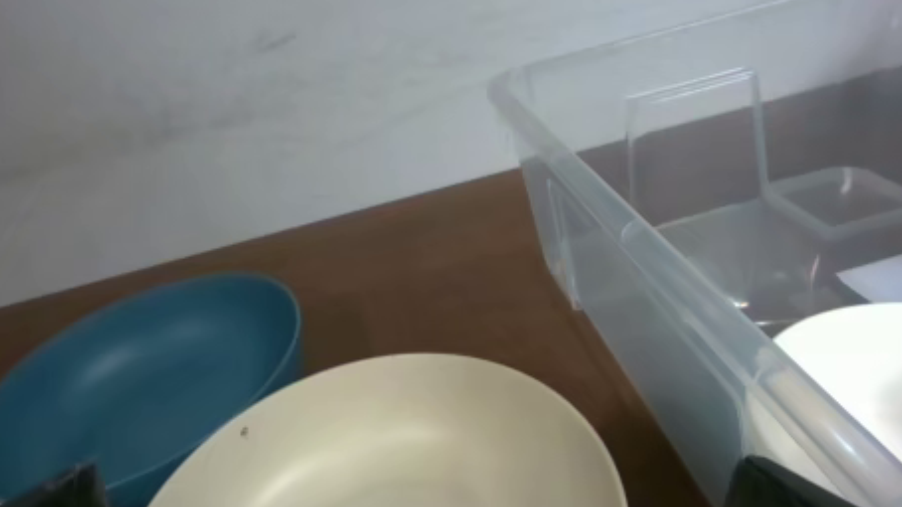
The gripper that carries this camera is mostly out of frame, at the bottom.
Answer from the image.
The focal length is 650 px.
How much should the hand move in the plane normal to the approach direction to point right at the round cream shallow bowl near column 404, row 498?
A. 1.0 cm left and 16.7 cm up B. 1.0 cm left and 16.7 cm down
B. 1.0 cm left and 16.7 cm down
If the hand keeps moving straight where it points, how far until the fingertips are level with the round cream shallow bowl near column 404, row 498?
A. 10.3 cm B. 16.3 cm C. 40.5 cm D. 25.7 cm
B. 16.3 cm
